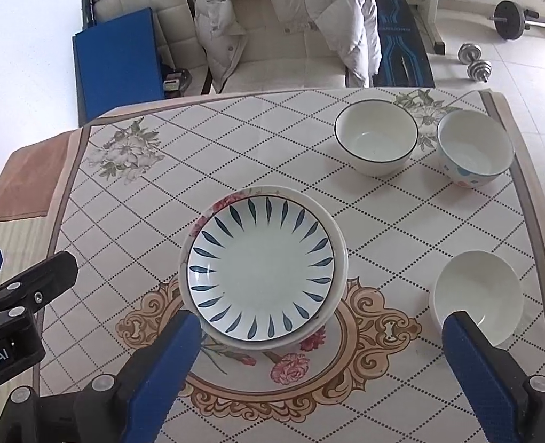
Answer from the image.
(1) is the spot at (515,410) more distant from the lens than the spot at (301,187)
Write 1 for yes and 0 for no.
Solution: 0
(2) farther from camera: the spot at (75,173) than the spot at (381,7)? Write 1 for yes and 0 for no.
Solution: 0
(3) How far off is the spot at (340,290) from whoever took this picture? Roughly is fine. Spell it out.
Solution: Thirty-five centimetres.
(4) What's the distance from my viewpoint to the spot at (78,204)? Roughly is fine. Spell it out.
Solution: Fifty-five centimetres.
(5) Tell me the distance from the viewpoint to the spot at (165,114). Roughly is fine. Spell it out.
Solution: Sixty centimetres.
